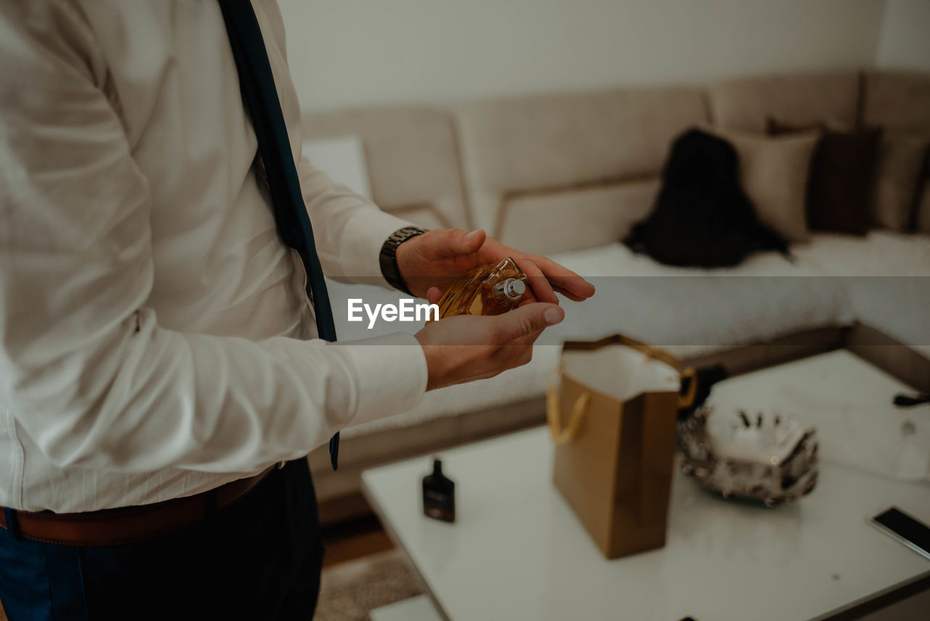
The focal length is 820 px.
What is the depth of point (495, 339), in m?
0.851
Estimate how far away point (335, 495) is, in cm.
169.9
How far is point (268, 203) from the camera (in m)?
0.910
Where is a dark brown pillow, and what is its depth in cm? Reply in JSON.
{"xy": [839, 178], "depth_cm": 222.0}
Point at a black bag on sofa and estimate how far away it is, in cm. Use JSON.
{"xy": [701, 209], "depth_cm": 202.9}
